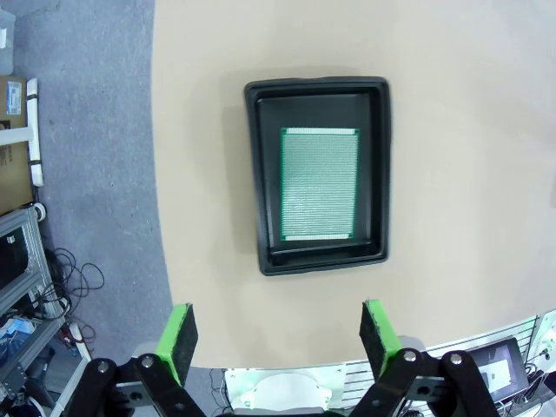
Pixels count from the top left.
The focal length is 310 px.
> Planning a pinch grasp: is the green board at column 319, row 182 narrower than the 20cm finger gap? Answer in JSON.
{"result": true}
> Find the distance between the green board at column 319, row 182 and the camera. [cm] Answer in JSON.
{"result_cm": 32.2}
> How long is the green board at column 319, row 182, as best you can tell? [cm] Answer in JSON.
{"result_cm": 12.0}
